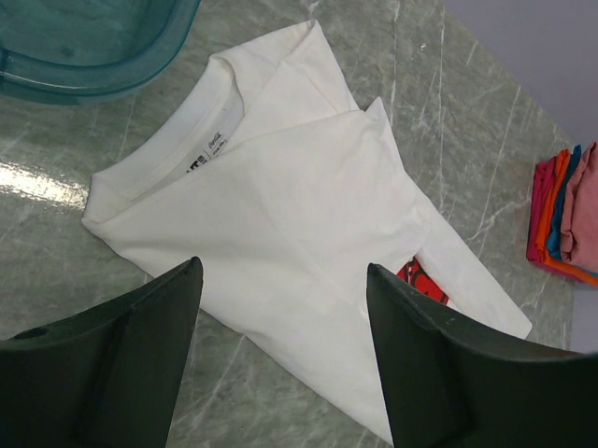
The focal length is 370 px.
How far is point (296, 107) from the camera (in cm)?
37.6
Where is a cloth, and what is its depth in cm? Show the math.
Location: (580, 235)
Opposite edges: (579, 163), (579, 266)
Size in pixels = 266 - 163 = 103 px
Actual size: about 17.6 cm
Distance from the camera = focal length * actual size / size in pixels = 370 * 17.6 / 103 = 63.2 cm
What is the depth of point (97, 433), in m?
0.08
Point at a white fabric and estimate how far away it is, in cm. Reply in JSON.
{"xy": [304, 196], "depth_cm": 37.7}
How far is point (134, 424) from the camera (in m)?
0.09
